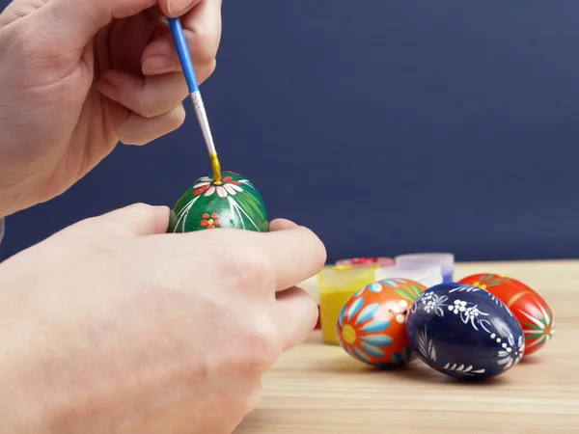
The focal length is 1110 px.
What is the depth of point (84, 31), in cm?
55.5
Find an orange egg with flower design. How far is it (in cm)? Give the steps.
Pixel: (520, 307)
Endpoints: (479, 273), (551, 338)
Size in the image = √((551 − 479)² + (338 − 273)²) = 97 px
Real size ≈ 5.0 cm
Distance from the camera = focal length × real size ÷ size in the image = 1110 × 5.0 ÷ 97 = 57.2 cm
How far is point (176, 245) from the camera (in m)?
0.408
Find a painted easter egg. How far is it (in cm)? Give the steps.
Pixel: (464, 332)
Endpoints: (408, 311), (523, 352)
Size in the image = √((523 − 408)² + (352 − 311)²) = 122 px
Real size ≈ 5.8 cm
Distance from the camera = focal length × real size ÷ size in the image = 1110 × 5.8 ÷ 122 = 52.8 cm
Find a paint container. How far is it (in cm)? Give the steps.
Pixel: (340, 293)
Endpoints: (322, 338), (354, 265)
Size in the image = √((354 − 322)² + (338 − 265)²) = 80 px
Real size ≈ 4.6 cm
Distance from the camera = focal length × real size ÷ size in the image = 1110 × 4.6 ÷ 80 = 63.8 cm
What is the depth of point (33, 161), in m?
0.619
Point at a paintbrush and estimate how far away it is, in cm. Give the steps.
Pixel: (194, 92)
Endpoints: (173, 18), (219, 182)
Size in the image = √((219 − 173)² + (182 − 18)²) = 170 px
Real size ≈ 8.1 cm
Distance from the camera = focal length × real size ÷ size in the image = 1110 × 8.1 ÷ 170 = 52.9 cm
